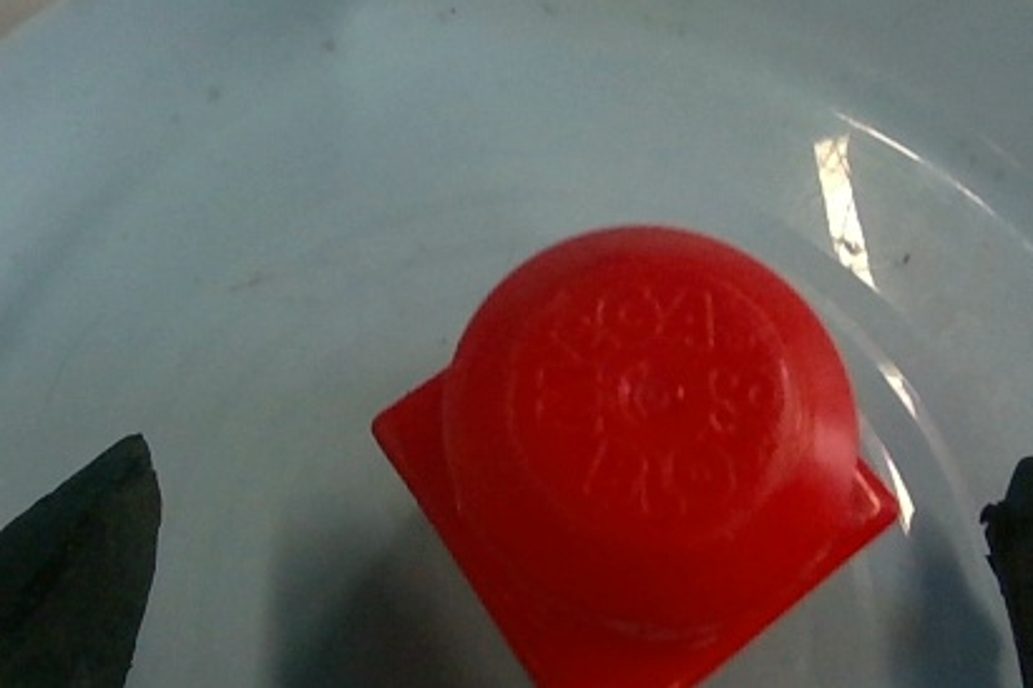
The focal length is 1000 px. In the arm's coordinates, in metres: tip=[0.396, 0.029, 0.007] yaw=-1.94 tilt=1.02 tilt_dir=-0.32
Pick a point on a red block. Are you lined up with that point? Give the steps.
Red block: at (644, 468)
Spot straight below the gripper: (573, 475)
Gap right in the picture ≈ 0.005 m
Gap up in the picture ≈ -0.007 m
Picture right, in the arm's axes = (cos(yaw), sin(yaw)) = (cos(-1.94), sin(-1.94)) = (-0.361, -0.933)
Picture up, in the arm's axes = (-sin(yaw), cos(yaw)) = (0.933, -0.361)
Move = gap right × picture right + gap up × picture up = 0.005 × (-0.361, -0.933) + (-0.007) × (0.933, -0.361) = (-0.008, -0.002) m
Target = tip + move = (0.396, 0.029) + (-0.008, -0.002) = (0.388, 0.027) m
Distance to move = √((-0.008)² + (-0.002)²) = 0.008 m
Lined up (within 0.02 m)? 0.008 < 0.02, so yes
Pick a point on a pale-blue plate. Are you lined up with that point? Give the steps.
Pale-blue plate: at (164, 182)
Spot straight below the gripper: (573, 475)
Gap right in the picture ≈ -0.051 m
Gap up in the picture ≈ 0.041 m
Picture right, in the arm's axes = (cos(yaw), sin(yaw)) = (cos(-1.94), sin(-1.94)) = (-0.361, -0.933)
Picture up, in the arm's axes = (-sin(yaw), cos(yaw)) = (0.933, -0.361)
Move = gap right × picture right + gap up × picture up = -0.051 × (-0.361, -0.933) + 0.041 × (0.933, -0.361) = (0.057, 0.033) m
Target = tip + move = (0.396, 0.029) + (0.057, 0.033) = (0.453, 0.062) m
Distance to move = √(0.057² + 0.033²) = 0.066 m
Lined up (within 0.02 m)? 0.066 ≥ 0.02, so no
